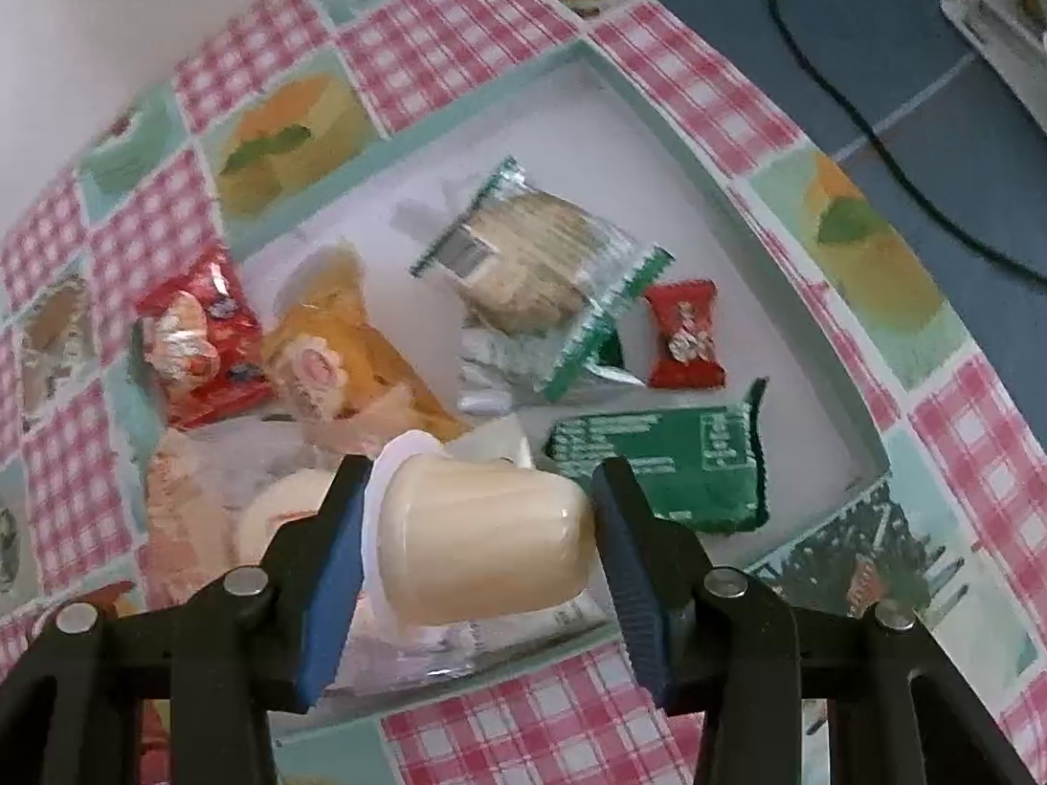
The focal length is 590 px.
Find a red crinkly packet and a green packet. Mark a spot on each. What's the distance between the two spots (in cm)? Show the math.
Red crinkly packet: pixel (683, 308), depth ≈ 21.4 cm
Green packet: pixel (545, 273), depth ≈ 19.7 cm
Difference across the image ≈ 5.6 cm
Depth difference = 21.4 − 19.7 = 1.7 cm
Total distance = √(difference across the image² + depth difference²) = √(5.6² + 1.7²) = 5.9 cm
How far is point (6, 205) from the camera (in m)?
0.435
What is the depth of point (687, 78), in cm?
26.5
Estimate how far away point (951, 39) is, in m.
0.219
